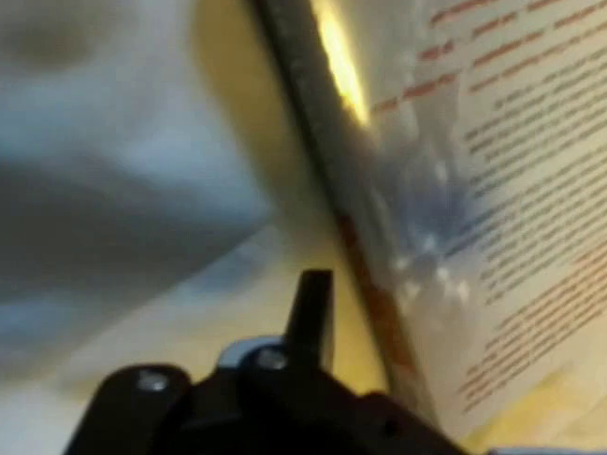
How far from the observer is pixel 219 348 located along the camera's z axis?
19.4cm

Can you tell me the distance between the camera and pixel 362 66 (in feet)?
0.58

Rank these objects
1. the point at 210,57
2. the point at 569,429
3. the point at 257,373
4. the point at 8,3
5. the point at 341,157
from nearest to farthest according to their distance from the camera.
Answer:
1. the point at 257,373
2. the point at 8,3
3. the point at 210,57
4. the point at 341,157
5. the point at 569,429

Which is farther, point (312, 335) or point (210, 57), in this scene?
point (210, 57)

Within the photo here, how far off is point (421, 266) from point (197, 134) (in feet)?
0.26

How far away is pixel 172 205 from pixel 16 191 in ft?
0.11

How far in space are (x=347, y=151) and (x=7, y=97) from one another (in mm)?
82

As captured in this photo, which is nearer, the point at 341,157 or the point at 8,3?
the point at 8,3

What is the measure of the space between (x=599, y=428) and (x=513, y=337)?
0.10 m

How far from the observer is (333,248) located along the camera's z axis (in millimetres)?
205

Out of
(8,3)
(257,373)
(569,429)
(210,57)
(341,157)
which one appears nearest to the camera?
(257,373)

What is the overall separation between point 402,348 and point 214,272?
0.229 feet

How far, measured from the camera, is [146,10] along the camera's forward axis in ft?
0.51

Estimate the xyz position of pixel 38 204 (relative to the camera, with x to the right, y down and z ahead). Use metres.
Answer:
(-0.059, -0.005, 0.161)

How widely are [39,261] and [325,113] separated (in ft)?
0.26

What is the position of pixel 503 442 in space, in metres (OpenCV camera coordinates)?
(0.081, 0.087, 0.270)

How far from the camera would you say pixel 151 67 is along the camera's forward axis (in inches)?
6.30

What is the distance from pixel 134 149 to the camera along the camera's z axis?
0.17 m

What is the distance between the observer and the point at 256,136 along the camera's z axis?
0.594ft

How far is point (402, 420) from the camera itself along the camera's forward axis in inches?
3.66

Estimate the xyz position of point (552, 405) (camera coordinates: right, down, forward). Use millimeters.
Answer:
(105, 75, 280)

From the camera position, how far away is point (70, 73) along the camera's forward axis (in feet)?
0.50

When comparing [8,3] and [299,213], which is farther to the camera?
[299,213]
